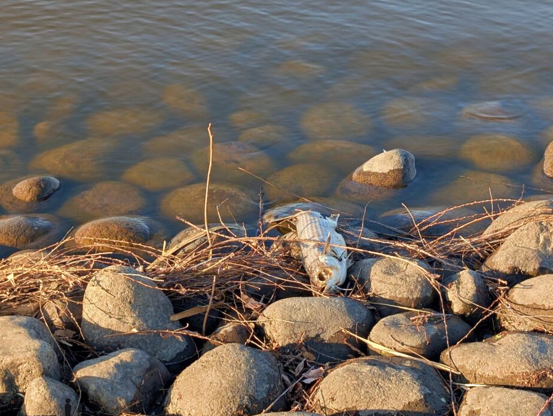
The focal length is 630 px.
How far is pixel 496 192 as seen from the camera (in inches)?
322

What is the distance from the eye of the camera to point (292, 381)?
419 centimetres

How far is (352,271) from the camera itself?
529 centimetres

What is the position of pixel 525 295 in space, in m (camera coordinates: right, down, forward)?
(1.88, 0.66, 4.75)

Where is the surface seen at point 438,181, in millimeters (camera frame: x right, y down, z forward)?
(2169, -356, 8461)

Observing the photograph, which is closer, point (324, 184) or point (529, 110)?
point (324, 184)

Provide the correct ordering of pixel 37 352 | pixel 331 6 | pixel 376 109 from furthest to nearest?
pixel 331 6 → pixel 376 109 → pixel 37 352

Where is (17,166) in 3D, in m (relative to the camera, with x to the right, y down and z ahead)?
(-3.50, -0.56, 8.60)

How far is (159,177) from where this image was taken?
8436 millimetres

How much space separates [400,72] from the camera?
37.4ft

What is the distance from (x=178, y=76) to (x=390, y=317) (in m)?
7.48

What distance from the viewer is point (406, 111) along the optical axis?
10.2m

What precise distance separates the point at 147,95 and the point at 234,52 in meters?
2.14

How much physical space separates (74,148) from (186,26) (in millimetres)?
4741

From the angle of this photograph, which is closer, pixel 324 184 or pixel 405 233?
pixel 405 233

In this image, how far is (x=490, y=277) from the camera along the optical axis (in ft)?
17.2

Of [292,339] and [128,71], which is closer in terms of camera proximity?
[292,339]

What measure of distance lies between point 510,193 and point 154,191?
4584 mm

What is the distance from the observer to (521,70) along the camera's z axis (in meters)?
11.6

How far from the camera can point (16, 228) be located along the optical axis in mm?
7152

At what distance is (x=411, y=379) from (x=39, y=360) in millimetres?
2314

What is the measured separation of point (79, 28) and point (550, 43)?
9.20m

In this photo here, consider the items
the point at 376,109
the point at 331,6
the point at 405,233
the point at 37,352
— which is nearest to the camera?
the point at 37,352
